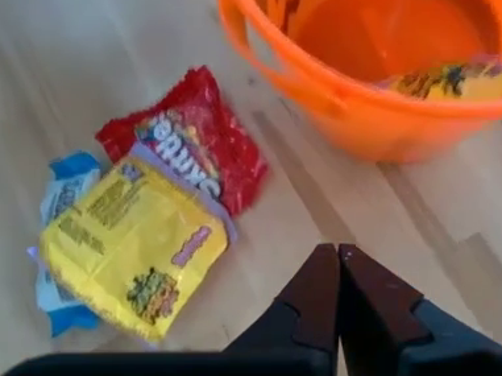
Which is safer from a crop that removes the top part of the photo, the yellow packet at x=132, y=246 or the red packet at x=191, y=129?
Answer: the yellow packet
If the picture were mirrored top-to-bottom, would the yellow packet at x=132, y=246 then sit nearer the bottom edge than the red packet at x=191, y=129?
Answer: no
